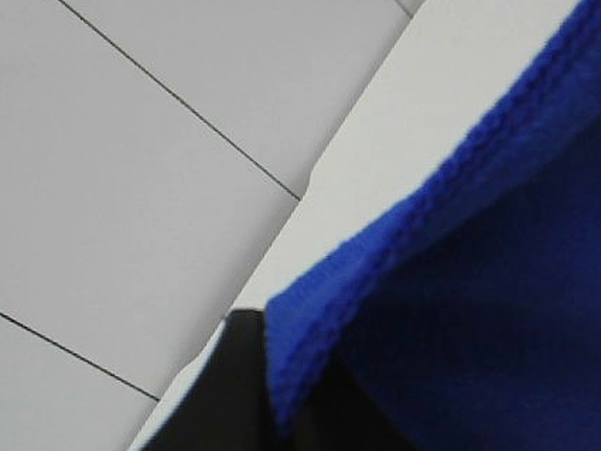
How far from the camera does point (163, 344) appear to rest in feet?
3.670

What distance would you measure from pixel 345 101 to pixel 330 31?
0.406 feet

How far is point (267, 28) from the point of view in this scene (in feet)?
3.592

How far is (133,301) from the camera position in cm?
107.2

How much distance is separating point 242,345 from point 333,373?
0.015m

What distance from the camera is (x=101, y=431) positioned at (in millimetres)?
1087

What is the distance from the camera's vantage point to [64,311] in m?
1.013

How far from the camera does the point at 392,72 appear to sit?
1190 mm

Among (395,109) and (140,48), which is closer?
(140,48)

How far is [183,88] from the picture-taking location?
103.2 cm

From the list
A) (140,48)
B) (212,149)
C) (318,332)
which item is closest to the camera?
(318,332)

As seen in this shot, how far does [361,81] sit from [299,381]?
117.3 cm

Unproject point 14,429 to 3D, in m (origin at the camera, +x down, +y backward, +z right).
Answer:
(0.290, -1.009, -0.408)

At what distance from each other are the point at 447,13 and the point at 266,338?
1.160 meters

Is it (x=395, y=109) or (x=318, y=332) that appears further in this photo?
(x=395, y=109)

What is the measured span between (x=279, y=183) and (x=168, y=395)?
0.384m

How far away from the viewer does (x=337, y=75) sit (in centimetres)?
119.3

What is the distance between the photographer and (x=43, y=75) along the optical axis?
91.3 centimetres

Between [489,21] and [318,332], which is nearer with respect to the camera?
[318,332]

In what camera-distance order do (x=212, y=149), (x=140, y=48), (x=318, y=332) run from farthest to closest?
(x=212, y=149)
(x=140, y=48)
(x=318, y=332)

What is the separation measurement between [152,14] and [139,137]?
179 millimetres

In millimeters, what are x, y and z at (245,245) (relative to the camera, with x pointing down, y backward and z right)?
(33, -1165, -92)

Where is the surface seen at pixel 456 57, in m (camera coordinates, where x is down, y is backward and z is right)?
(-0.263, -1.088, 0.242)
